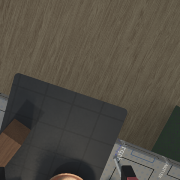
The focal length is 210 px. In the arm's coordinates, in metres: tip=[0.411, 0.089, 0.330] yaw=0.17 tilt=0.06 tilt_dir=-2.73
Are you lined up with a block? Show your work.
Block: at (2, 149)
Spot straight below the gripper: (77, 96)
Error right in the picture: about -0.132 m
Error up in the picture: about -0.083 m
Picture right, in the arm's axes = (cos(yaw), sin(yaw)) = (cos(0.17), sin(0.17)) = (0.986, 0.169)
Picture up, in the arm's axes = (-sin(yaw), cos(yaw)) = (-0.169, 0.986)
Move = error right * picture right + error up * picture up = -0.132 * (0.986, 0.169) + (-0.083) * (-0.169, 0.986) = (-0.116, -0.104) m
New position = tip + move = (0.411, 0.089) + (-0.116, -0.104) = (0.295, -0.015) m
Length of the move = sqrt((-0.116)^2 + (-0.104)^2) = 0.156 m
Lined up (within 0.02 m)? 0.156 >= 0.02, so no
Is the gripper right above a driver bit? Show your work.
Driver bit: at (117, 166)
Spot straight below the gripper: (77, 96)
Error right in the picture: about 0.084 m
Error up in the picture: about -0.148 m
Picture right, in the arm's axes = (cos(yaw), sin(yaw)) = (cos(0.17), sin(0.17)) = (0.986, 0.169)
Picture up, in the arm's axes = (-sin(yaw), cos(yaw)) = (-0.169, 0.986)
Move = error right * picture right + error up * picture up = 0.084 * (0.986, 0.169) + (-0.148) * (-0.169, 0.986) = (0.108, -0.132) m
New position = tip + move = (0.411, 0.089) + (0.108, -0.132) = (0.519, -0.043) m
Length of the move = sqrt(0.108^2 + (-0.132)^2) = 0.171 m
Lined up (within 0.02 m)? 0.171 >= 0.02, so no
